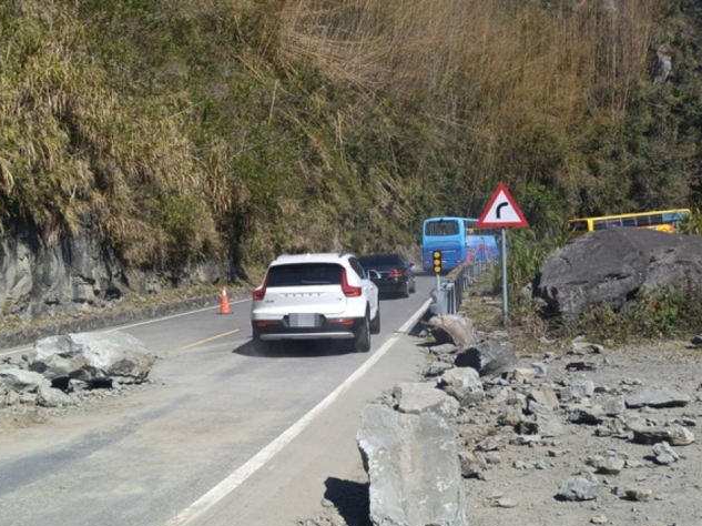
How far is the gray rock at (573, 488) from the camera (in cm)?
622.3
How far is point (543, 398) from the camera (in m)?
9.328
